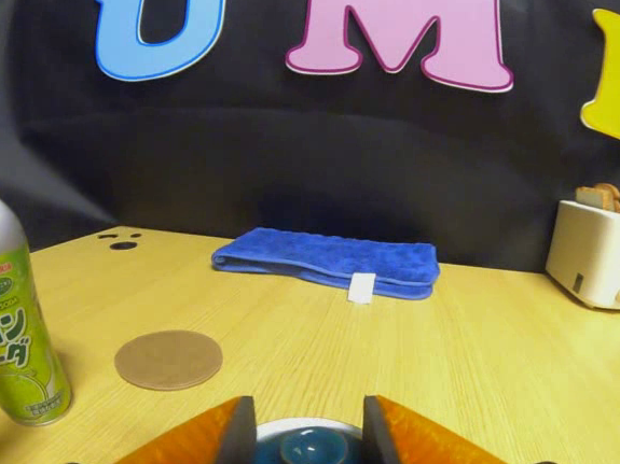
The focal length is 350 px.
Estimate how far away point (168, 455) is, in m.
0.088
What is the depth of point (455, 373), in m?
0.288
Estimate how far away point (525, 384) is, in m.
0.258
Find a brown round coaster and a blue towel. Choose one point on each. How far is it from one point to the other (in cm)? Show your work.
Brown round coaster: pixel (173, 359), depth ~ 28.1 cm
Blue towel: pixel (321, 258), depth ~ 58.2 cm
Difference in the image plane ~ 17.2 cm
Depth difference = 58.2 - 28.1 = 30.1 cm
Distance = sqrt(difference in the image plane**2 + depth difference**2) = sqrt(17.2**2 + 30.1**2) = 34.7 cm
